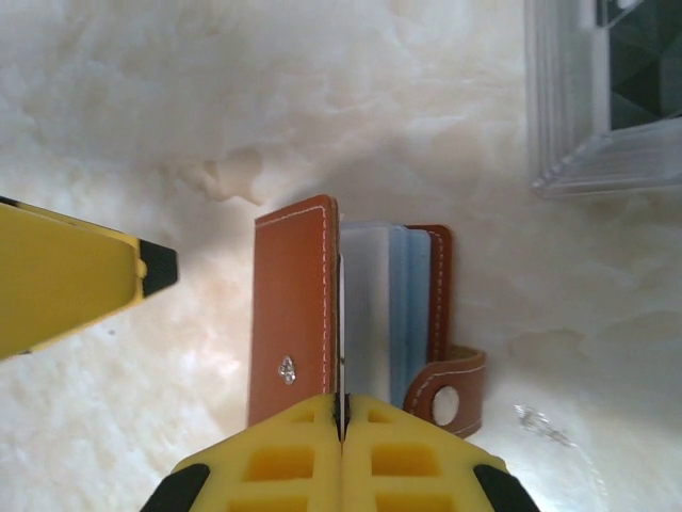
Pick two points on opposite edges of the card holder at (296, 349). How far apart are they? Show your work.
Real size: about 6.8 cm
Opposite edges: (254, 308), (450, 319)
Apparent size = sqrt((450 - 254)^2 + (319 - 308)^2) = 196 px
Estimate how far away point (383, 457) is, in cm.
7.0
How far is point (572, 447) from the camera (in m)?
0.124
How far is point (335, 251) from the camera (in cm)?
11.1
